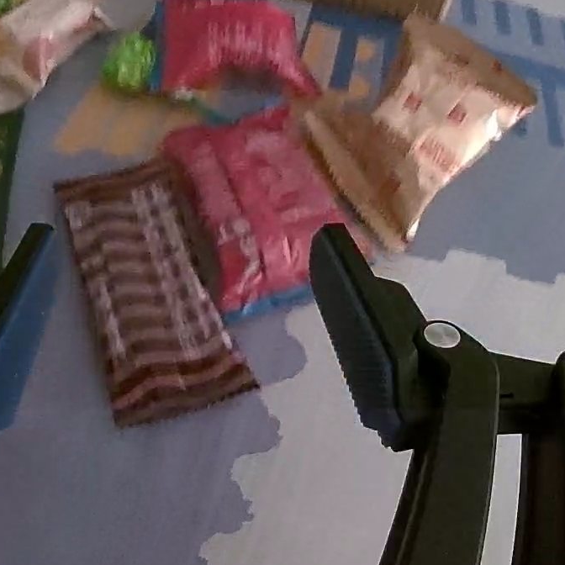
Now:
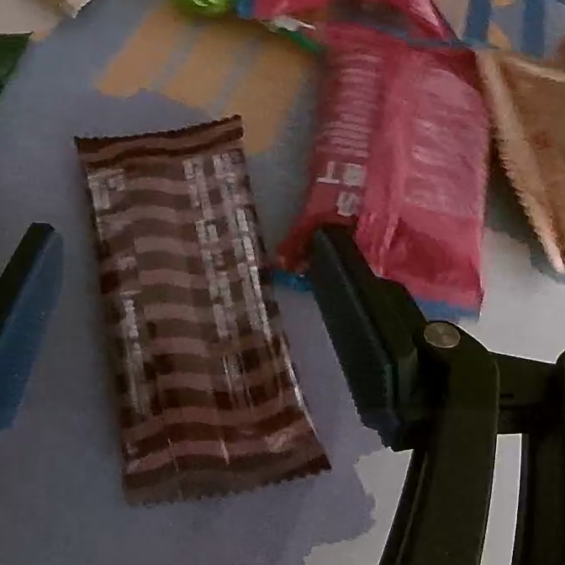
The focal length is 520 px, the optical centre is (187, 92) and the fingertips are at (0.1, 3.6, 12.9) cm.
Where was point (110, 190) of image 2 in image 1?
[81, 215]
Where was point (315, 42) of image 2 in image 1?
[204, 107]
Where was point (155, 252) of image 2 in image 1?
[117, 251]
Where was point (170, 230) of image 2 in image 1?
[126, 237]
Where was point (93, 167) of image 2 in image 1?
[67, 201]
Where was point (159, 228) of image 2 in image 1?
[118, 236]
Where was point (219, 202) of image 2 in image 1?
[157, 215]
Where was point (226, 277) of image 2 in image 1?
[168, 264]
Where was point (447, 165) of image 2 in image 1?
[298, 183]
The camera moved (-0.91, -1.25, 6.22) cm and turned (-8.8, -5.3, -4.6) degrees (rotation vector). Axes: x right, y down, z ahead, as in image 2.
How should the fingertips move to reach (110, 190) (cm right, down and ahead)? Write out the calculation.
Match in image 1: (81, 215)
Lens distortion: small
With the camera's turn undone = (81, 215) rotated by (8.8, 5.3, 4.6) degrees = (126, 125)
Shift in y = 125 − 190 = -65 px
Pixels from centre = 125 − 92 = 33 px
Depth = (focal length × move down − pixels from centre × move ahead) ÷ shift = (520 × (-1.25) − 33 × 6.22) ÷ (-65) = (-650 − 205.26) ÷ (-65) = -855.26 ÷ (-65) = 13.2 cm
Right of the camera = (x − centre x) × depth ÷ focal length = (110 − 187) × 13.2 ÷ 520 = -2.0 cm
Down from the camera = (y − centre y) × depth ÷ focal length = (190 − 92) × 13.2 ÷ 520 = 2.5 cm
From the fingertips = (right, down, depth) − fingertips = (-2.0, 2.5, 13.2) − (0.1, 3.6, 12.9) = (-2.1, -1.1, 0.3) cm
Is that point where the fingertips would close? maybe
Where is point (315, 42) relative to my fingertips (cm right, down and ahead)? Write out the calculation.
Match in image 1: (204, 107)
Lens distortion: small
With the camera's turn undone = (204, 107) rotated by (8.8, 5.3, 4.6) degrees = (255, 30)
Shift in x = 255 − 315 = -60 px
Pixels from centre = 255 − 187 = 68 px
Depth = (focal length × move right − pixels from centre × move ahead) ÷ shift = (520 × (-0.91) − 68 × 6.22) ÷ (-60) = (-473.2 − 422.96) ÷ (-60) = -896.16 ÷ (-60) = 14.9 cm
Right of the camera = (x − centre x) × depth ÷ focal length = (315 − 187) × 14.9 ÷ 520 = 3.7 cm
Down from the camera = (y − centre y) × depth ÷ focal length = (42 − 92) × 14.9 ÷ 520 = -1.4 cm
From the fingertips = (right, down, depth) − fingertips = (3.7, -1.4, 14.9) − (0.1, 3.6, 12.9) = (3.6, -5.0, 2.0) cm
Is that point where the fingertips would close? no
